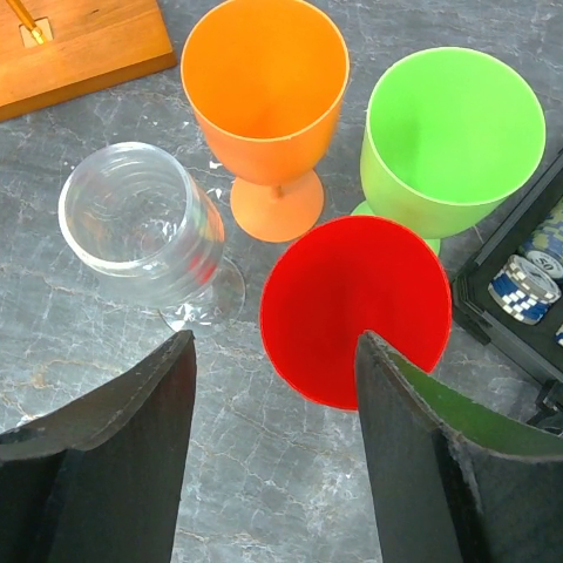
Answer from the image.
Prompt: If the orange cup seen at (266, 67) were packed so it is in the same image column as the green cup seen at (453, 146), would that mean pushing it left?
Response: no

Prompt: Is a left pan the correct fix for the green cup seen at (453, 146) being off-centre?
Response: no

